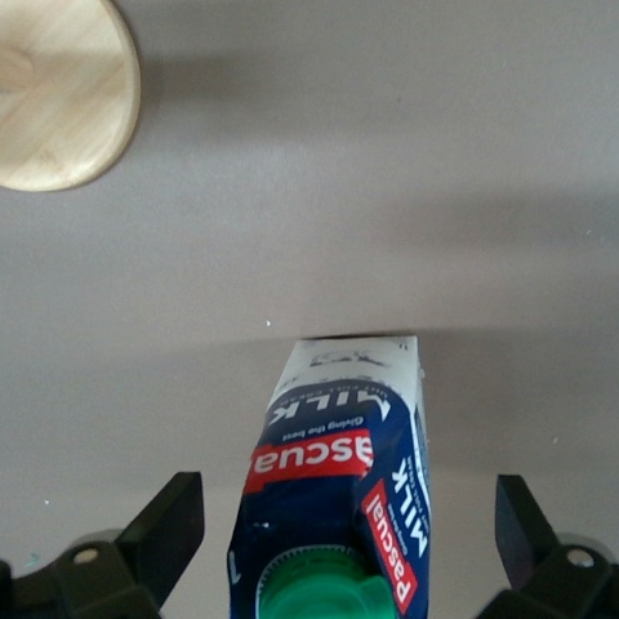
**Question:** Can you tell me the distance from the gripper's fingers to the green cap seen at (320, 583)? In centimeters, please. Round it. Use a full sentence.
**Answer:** The gap from the gripper tips to the green cap seen at (320, 583) is around 4 centimetres.

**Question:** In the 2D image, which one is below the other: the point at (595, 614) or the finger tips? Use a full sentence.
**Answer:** The point at (595, 614) appears below the finger tips in the 2D image.

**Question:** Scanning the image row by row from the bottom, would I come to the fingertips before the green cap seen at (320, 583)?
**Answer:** No.

